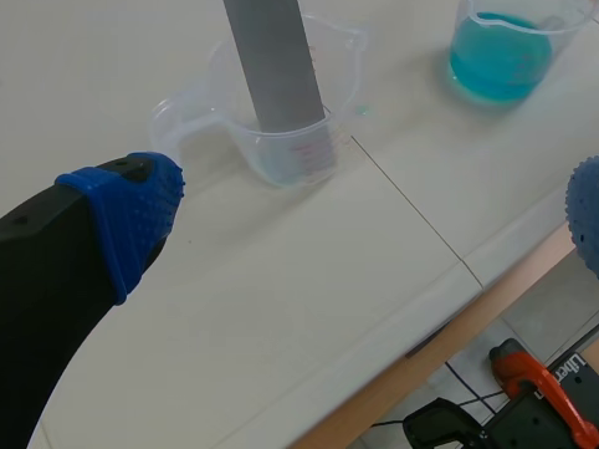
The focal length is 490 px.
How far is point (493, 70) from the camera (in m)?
0.358
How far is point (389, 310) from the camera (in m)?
0.303
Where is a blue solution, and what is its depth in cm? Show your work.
Location: (497, 62)
Endpoints: (450, 52), (544, 74)
Apparent size = √((544 - 450)² + (74 - 52)²) = 97 px
True size ≈ 7.1 cm
Depth = focal length × true size / apparent size = 490 × 7.1 / 97 = 35.9 cm
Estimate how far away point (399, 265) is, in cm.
31.7
